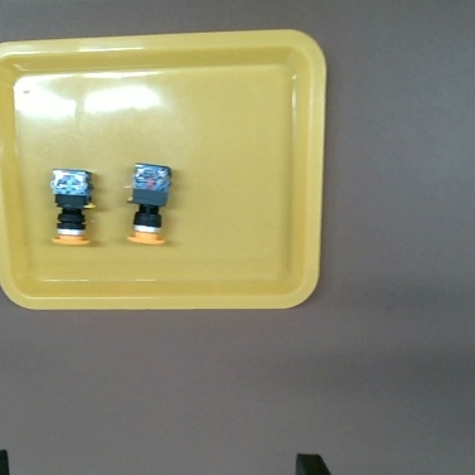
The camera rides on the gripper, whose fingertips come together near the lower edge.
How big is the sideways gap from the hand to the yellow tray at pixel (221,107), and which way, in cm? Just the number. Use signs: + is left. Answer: -4.5
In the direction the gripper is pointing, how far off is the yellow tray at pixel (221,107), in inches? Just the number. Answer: 13.6
